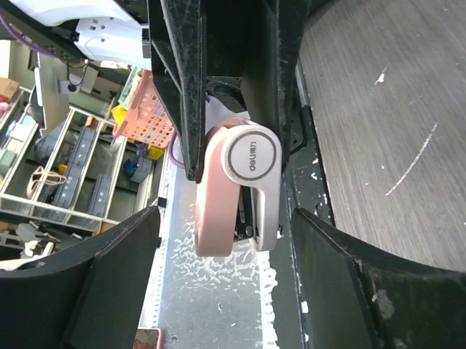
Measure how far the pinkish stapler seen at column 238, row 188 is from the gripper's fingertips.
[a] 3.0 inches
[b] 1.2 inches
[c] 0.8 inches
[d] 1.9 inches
[b]
